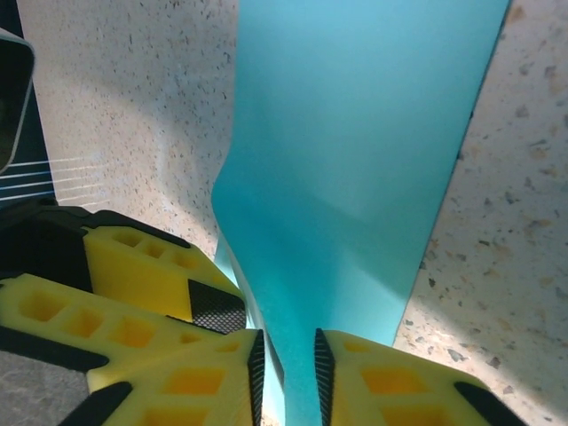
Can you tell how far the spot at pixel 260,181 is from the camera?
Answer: 14.4 cm
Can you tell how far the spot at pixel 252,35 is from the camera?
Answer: 12.8 cm
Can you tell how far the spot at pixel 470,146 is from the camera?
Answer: 8.1 cm
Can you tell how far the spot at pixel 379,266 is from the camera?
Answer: 10.8 cm
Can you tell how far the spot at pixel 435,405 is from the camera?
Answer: 5.6 cm
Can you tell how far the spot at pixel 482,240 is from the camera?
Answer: 8.3 cm
